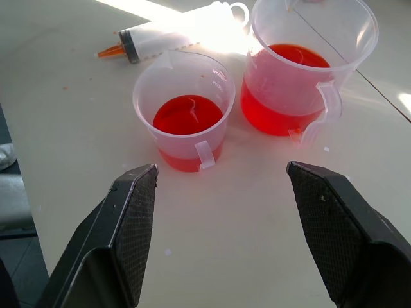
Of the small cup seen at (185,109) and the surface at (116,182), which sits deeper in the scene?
The small cup seen at (185,109).
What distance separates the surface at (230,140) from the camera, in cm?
Roughly 26.4 cm.
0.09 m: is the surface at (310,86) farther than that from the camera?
Yep.
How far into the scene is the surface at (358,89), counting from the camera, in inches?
Roughly 11.5 in.
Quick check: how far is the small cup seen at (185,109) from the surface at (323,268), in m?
Roughly 0.188 m.
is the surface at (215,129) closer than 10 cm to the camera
Nope.
